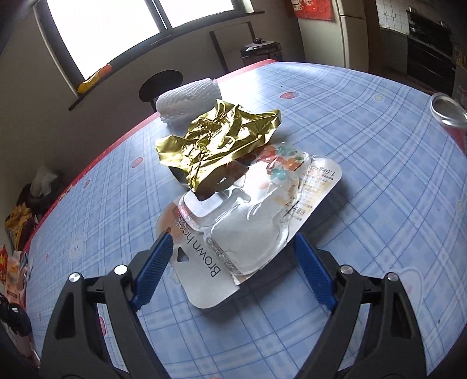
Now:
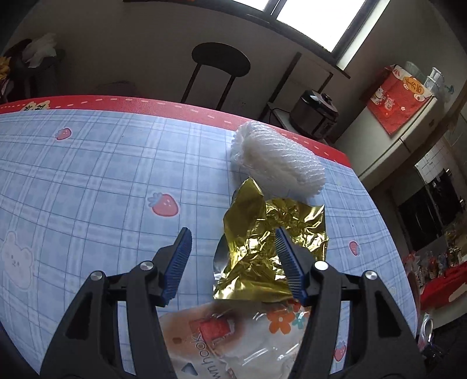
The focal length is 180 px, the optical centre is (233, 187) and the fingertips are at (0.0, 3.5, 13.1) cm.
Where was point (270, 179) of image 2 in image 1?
[184, 112]
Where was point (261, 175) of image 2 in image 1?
[180, 115]
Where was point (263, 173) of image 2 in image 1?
[178, 112]
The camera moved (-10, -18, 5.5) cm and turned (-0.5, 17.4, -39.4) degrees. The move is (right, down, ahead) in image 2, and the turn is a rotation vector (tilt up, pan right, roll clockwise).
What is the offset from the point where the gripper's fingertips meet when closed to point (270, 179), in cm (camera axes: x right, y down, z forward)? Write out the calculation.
Same point in image 1: (184, 112)
Lens distortion: too large to triangulate
Depth by eye ≈ 19.6 cm
Right of the camera = (x − centre x) × depth / focal length = (270 − 233) × 19.6 / 180 = 4.0 cm
Down from the camera = (y − centre y) × depth / focal length = (179 − 187) × 19.6 / 180 = -0.9 cm
From the fingertips = (right, down, depth) − fingertips = (4.0, -0.9, 19.6) − (0.0, 3.5, 13.1) = (4.0, -4.4, 6.5) cm
Would closing now pinch that exact spot? no
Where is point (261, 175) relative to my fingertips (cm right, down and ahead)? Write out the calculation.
Same point in image 1: (180, 115)
Lens distortion: too large to triangulate
Depth by eye ≈ 19.7 cm
Right of the camera = (x − centre x) × depth / focal length = (261 − 233) × 19.7 / 180 = 3.1 cm
Down from the camera = (y − centre y) × depth / focal length = (175 − 187) × 19.7 / 180 = -1.3 cm
From the fingertips = (right, down, depth) − fingertips = (3.1, -1.3, 19.7) − (0.0, 3.5, 13.1) = (3.1, -4.8, 6.6) cm
Would closing now pinch that exact spot? no
